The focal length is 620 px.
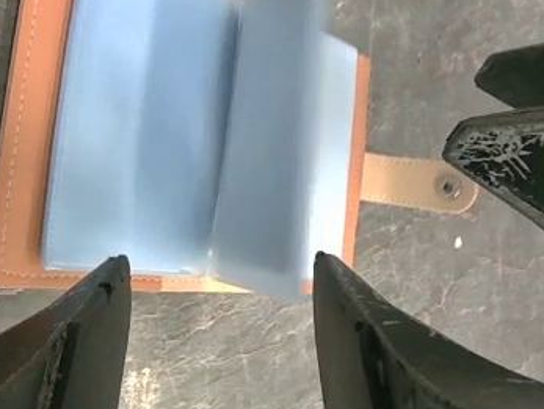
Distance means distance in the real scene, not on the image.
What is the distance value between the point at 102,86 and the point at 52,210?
0.126ft

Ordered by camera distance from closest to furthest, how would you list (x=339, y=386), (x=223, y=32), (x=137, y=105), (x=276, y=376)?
1. (x=339, y=386)
2. (x=137, y=105)
3. (x=223, y=32)
4. (x=276, y=376)

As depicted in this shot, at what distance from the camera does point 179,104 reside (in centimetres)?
19.6

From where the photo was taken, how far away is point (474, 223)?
14.22 inches

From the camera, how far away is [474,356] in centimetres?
9.2

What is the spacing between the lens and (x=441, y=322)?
339 mm

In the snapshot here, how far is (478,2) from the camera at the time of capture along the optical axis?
1.161 ft

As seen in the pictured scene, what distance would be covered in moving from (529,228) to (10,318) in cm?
34.8

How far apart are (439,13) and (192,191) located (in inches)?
7.56

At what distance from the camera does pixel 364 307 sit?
11.1 cm

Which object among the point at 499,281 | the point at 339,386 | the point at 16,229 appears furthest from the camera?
the point at 499,281

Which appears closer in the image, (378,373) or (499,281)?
(378,373)

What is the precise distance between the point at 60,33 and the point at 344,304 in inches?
4.34

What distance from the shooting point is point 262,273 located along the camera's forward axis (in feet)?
0.616

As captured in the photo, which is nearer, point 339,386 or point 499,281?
point 339,386

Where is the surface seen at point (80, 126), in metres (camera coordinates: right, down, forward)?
(-0.054, -0.022, 0.170)

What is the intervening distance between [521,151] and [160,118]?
0.340 feet

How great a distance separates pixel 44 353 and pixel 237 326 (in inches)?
5.79

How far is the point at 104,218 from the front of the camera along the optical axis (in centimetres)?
17.7

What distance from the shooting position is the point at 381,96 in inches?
11.40

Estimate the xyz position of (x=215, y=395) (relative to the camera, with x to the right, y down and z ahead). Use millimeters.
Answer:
(-21, 70, 224)

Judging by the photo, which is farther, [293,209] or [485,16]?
[485,16]

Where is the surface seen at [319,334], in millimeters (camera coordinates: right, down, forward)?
(11, 30, 142)
